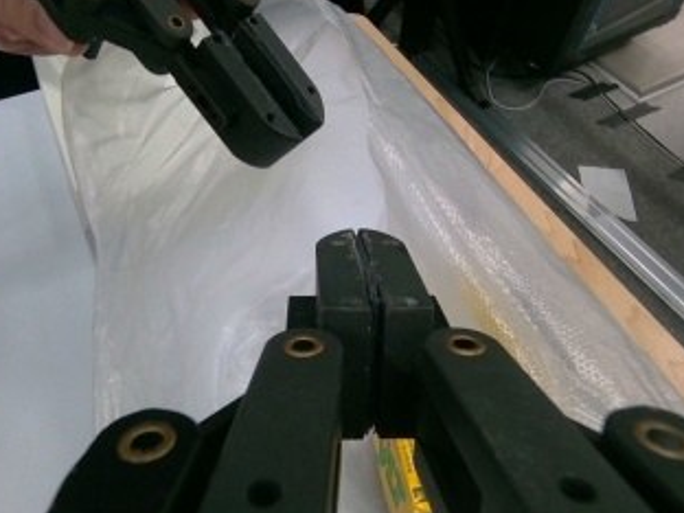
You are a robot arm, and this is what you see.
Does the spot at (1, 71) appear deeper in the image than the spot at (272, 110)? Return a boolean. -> true
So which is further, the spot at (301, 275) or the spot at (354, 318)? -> Probably the spot at (301, 275).
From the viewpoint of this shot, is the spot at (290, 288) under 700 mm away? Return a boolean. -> true
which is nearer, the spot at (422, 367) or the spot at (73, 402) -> The spot at (422, 367) is in front.
